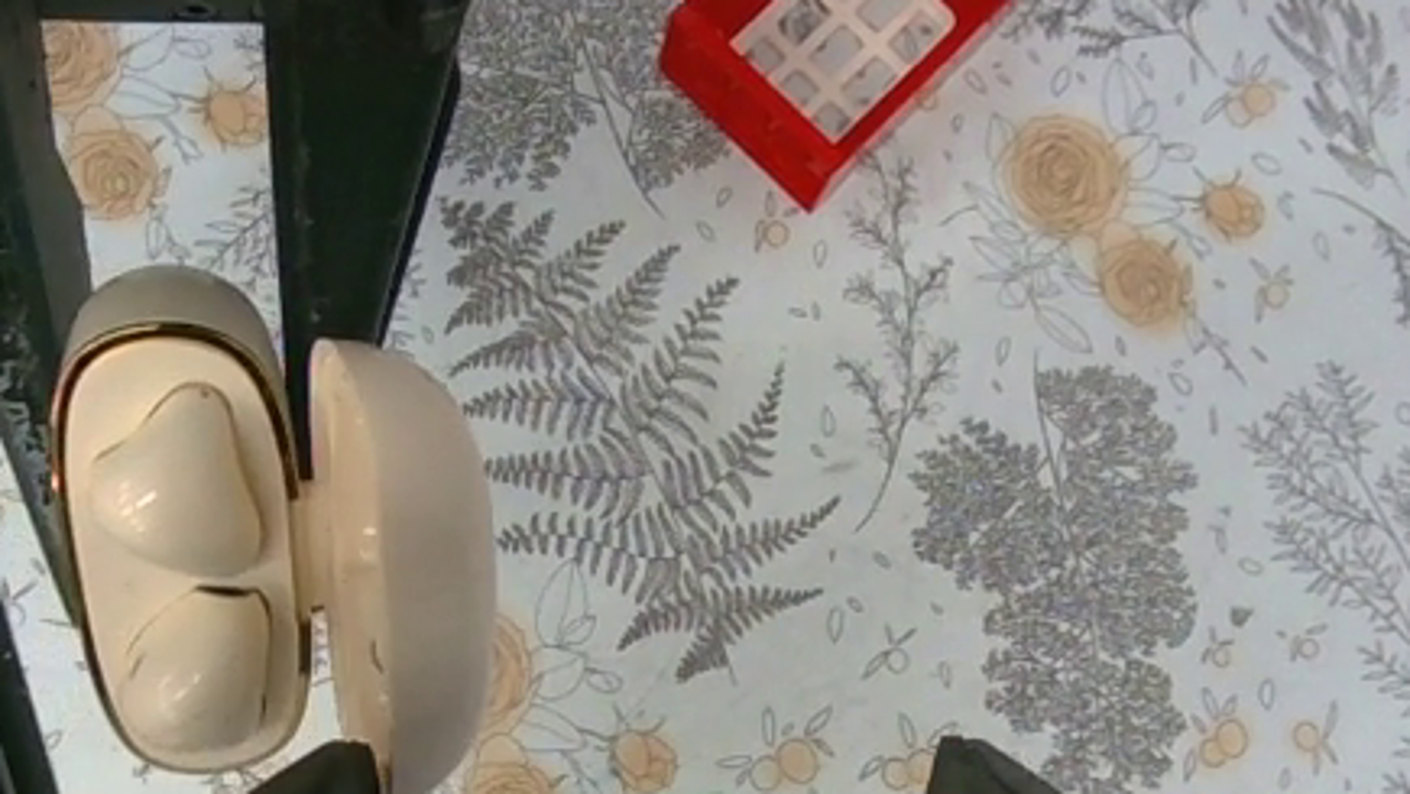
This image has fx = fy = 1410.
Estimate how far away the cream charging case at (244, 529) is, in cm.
13.6
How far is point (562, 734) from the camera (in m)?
0.397
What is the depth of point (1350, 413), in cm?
43.4
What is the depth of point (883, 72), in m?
0.427
